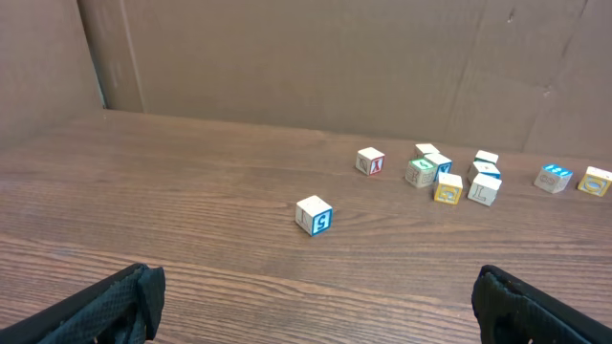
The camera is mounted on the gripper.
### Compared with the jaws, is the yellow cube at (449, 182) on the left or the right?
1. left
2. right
2

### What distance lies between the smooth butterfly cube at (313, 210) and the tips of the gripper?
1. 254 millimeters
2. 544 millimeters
1

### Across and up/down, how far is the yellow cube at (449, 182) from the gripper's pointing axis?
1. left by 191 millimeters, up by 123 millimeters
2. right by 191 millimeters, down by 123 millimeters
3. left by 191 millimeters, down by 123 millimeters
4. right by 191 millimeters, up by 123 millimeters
2

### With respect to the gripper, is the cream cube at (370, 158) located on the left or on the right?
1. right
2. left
1

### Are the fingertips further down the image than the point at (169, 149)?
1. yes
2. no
1

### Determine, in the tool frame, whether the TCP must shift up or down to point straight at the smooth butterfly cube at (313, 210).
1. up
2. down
2

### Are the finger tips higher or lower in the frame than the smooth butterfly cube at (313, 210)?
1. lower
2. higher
1

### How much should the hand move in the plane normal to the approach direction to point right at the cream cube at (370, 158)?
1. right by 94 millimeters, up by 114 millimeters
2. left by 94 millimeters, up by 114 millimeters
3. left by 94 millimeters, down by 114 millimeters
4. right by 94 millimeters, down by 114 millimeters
4

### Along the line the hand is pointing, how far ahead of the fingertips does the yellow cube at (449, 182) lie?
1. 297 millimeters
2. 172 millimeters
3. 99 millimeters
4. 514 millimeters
1

